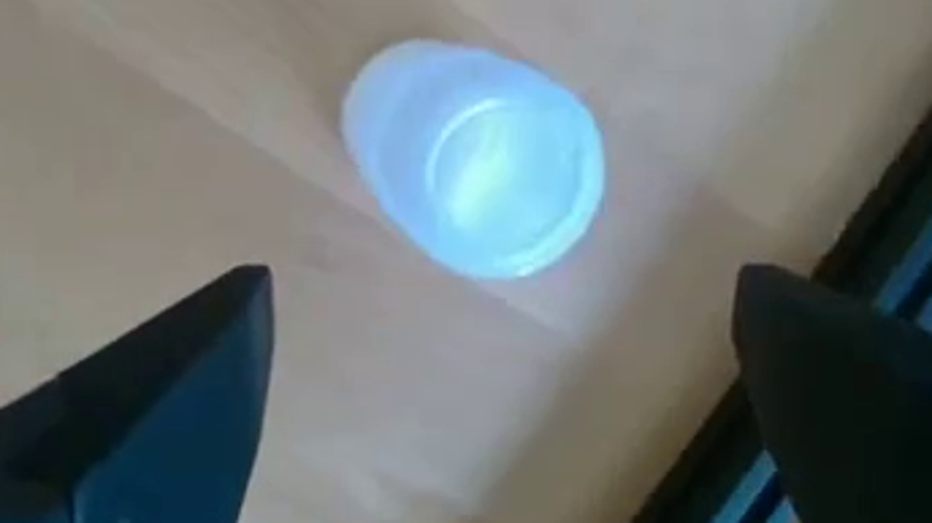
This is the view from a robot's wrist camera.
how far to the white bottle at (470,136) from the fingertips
31 mm
